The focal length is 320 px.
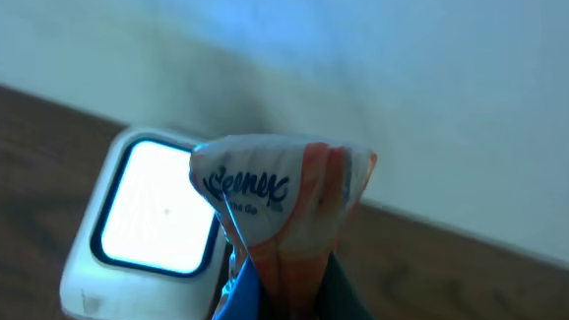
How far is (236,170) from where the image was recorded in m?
0.08

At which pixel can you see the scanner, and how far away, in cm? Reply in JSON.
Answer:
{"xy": [155, 217], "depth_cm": 20.2}

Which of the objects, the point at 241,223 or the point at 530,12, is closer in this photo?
the point at 241,223

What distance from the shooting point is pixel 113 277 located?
0.605ft

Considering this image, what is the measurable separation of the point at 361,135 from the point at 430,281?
0.20m

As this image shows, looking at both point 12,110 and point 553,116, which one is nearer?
point 553,116

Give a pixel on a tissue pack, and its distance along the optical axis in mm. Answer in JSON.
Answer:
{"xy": [283, 198], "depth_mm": 78}

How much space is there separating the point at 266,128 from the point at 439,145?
0.15m

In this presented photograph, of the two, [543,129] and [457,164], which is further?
[457,164]

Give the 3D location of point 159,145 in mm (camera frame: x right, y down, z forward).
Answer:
(-85, -10, 217)

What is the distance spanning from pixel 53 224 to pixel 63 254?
1.01 inches

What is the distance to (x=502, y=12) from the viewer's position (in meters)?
0.18

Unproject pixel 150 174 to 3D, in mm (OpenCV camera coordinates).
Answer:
(-87, 10, 207)

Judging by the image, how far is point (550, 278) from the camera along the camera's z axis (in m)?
0.44

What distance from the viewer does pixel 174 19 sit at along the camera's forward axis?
209 millimetres

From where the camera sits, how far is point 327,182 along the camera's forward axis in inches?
3.10

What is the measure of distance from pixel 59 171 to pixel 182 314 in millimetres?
169

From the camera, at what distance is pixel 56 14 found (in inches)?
8.44

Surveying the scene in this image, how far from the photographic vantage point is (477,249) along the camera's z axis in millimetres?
412
